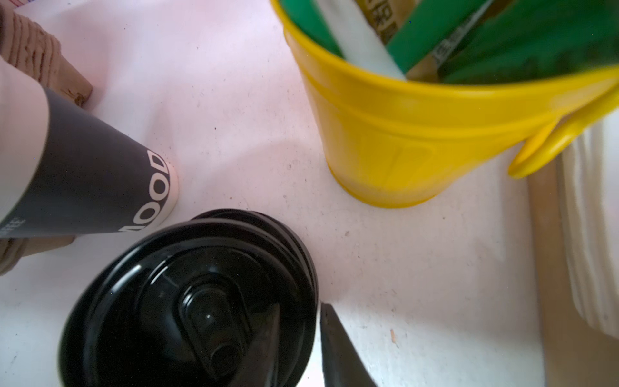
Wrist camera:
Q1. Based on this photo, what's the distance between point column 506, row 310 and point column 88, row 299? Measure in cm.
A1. About 20.9 cm.

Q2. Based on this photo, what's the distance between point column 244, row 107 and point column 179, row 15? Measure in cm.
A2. About 15.0 cm.

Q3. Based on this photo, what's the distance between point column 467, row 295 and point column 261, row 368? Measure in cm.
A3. About 12.8 cm.

